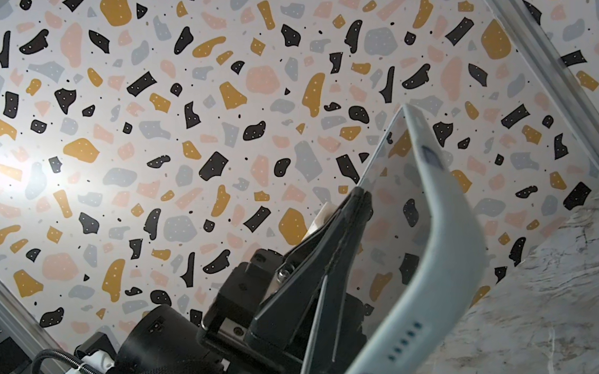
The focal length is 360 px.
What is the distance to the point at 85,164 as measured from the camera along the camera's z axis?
2.146 ft

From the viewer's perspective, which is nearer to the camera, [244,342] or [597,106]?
[244,342]

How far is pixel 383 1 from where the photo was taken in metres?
0.710

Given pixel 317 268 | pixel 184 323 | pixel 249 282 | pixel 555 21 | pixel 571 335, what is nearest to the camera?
pixel 317 268

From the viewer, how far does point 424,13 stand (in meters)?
0.711

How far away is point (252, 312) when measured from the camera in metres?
0.192

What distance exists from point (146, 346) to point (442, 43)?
70.3 centimetres

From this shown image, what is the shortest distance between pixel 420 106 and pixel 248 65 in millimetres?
334

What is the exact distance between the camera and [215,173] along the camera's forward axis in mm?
676

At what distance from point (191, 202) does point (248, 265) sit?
0.481 metres

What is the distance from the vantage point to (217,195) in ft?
2.210

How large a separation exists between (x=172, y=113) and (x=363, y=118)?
36.1 centimetres

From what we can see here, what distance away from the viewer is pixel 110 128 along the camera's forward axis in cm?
66.5

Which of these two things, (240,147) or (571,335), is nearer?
(571,335)

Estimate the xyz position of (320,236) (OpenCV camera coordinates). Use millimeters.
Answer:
(11, 25, 189)

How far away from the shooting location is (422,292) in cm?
6.1

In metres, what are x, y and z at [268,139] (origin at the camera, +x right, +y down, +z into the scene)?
(-0.061, -0.080, 0.688)

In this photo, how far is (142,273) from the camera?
65.0 centimetres

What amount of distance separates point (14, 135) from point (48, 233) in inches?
7.06

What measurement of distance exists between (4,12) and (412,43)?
2.479 feet

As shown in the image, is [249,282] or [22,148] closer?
[249,282]

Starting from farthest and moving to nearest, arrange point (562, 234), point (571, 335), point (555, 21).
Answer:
point (555, 21) → point (562, 234) → point (571, 335)

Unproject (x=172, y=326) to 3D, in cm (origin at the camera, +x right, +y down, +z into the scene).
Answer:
(-9.1, 9.4, 24.2)
